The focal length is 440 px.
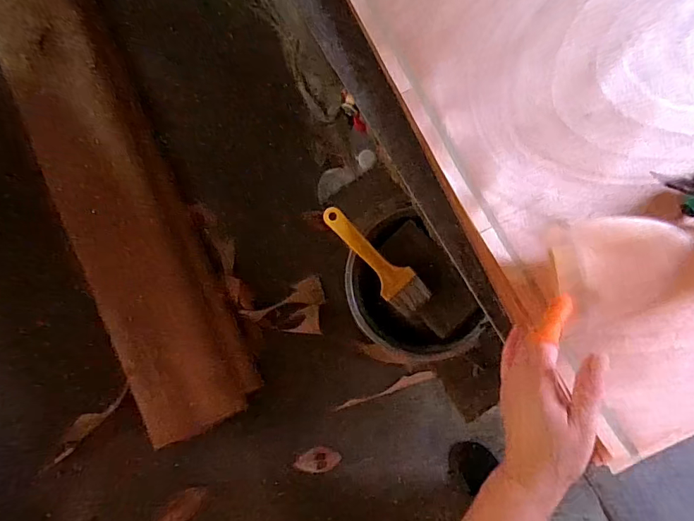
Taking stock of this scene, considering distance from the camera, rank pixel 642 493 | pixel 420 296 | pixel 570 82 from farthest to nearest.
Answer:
pixel 420 296
pixel 570 82
pixel 642 493

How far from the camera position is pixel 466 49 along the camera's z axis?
1.543 feet

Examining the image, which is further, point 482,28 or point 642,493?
point 482,28

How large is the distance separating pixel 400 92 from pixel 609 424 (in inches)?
15.35

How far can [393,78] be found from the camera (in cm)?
48.3

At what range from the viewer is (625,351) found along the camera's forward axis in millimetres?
410

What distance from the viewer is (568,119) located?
17.53 inches

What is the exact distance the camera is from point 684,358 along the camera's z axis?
402 millimetres

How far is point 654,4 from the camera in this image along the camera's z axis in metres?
0.444

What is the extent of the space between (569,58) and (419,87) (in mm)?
159

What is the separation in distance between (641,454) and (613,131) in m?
0.310

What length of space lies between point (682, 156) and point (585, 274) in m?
0.184

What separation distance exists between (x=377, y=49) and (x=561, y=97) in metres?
0.204

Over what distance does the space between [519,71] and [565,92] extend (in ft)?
0.173

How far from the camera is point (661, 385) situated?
39.8 cm

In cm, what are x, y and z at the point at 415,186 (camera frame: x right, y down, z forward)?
(8.0, -8.2, 48.7)

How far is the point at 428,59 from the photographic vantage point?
477 millimetres

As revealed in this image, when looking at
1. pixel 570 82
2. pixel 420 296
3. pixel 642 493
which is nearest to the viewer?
pixel 642 493

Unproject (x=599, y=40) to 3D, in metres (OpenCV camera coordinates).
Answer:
(0.267, -0.230, 0.447)

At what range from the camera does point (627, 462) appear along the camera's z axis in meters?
0.379

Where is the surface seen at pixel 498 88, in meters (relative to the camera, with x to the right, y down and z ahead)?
(0.164, -0.182, 0.461)

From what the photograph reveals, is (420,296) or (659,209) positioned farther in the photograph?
(420,296)

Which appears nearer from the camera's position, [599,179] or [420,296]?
[599,179]
